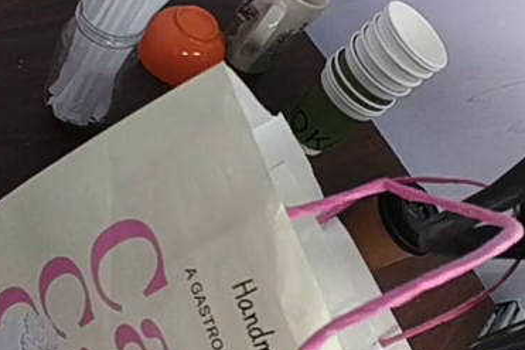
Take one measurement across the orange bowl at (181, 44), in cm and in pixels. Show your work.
Real span ≈ 10.0 cm
Edge pixels: (141, 63), (216, 23)
Apparent span = √((216 - 141)² + (63 - 23)²) = 85 px
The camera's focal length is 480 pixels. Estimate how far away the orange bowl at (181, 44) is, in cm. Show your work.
Depth = focal length · real span / apparent span = 480 · 10.0 / 85 = 56.5 cm
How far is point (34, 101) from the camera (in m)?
0.427
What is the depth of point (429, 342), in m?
0.543
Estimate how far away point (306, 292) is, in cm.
12.9
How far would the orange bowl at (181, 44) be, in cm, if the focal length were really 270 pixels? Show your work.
Depth = focal length · real span / apparent span = 270 · 10.0 / 85 = 31.8 cm
